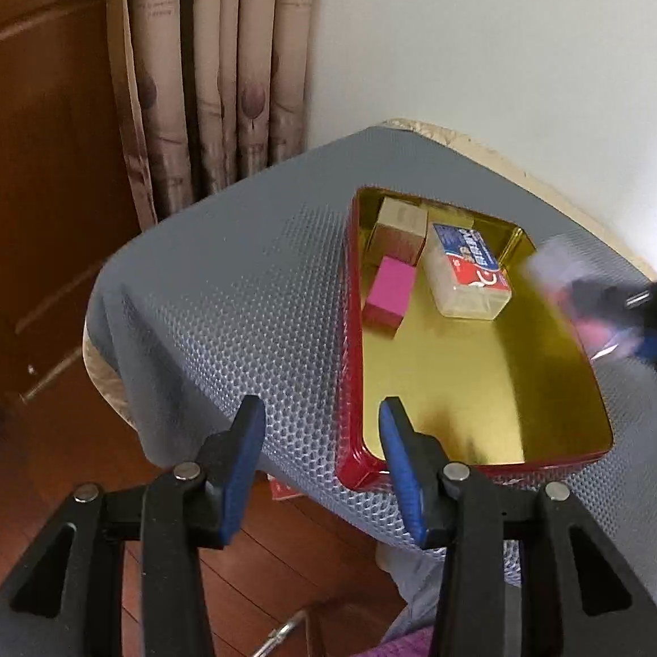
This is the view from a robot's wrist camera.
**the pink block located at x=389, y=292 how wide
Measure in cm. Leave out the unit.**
3.1

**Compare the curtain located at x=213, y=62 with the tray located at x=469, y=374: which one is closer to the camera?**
tray

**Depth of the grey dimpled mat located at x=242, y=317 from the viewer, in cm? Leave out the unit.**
27.1

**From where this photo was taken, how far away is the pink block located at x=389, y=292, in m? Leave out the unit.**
0.273

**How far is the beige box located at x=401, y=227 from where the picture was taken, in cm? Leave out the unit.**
28.8

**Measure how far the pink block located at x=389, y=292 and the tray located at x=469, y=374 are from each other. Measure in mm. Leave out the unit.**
91

